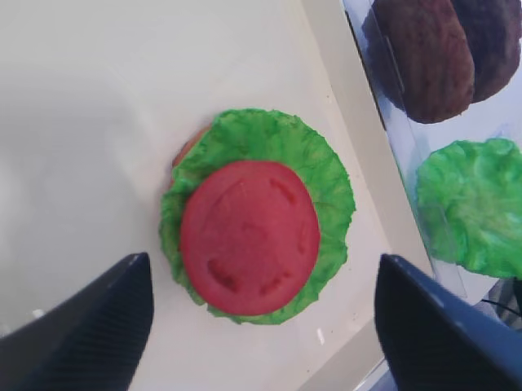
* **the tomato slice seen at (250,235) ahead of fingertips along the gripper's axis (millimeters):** 52
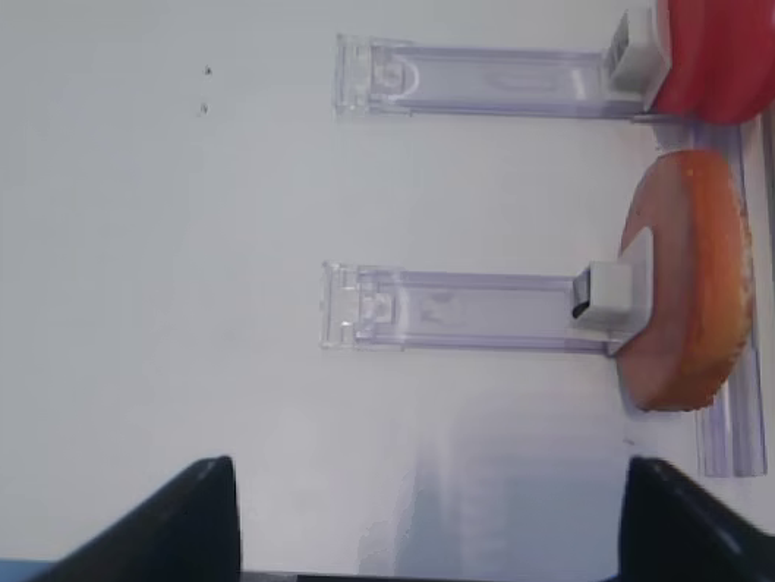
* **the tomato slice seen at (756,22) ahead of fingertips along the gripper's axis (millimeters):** 193
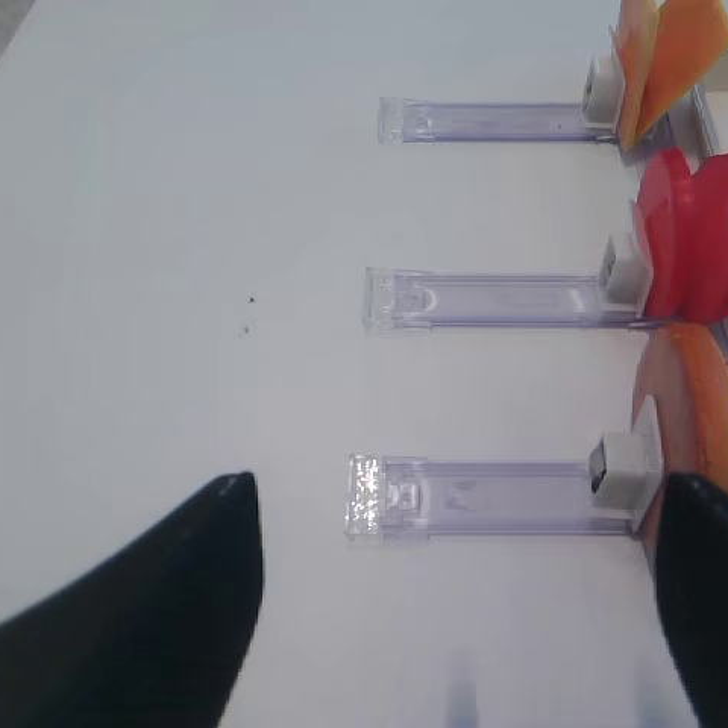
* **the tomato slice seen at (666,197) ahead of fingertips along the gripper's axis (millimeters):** 238
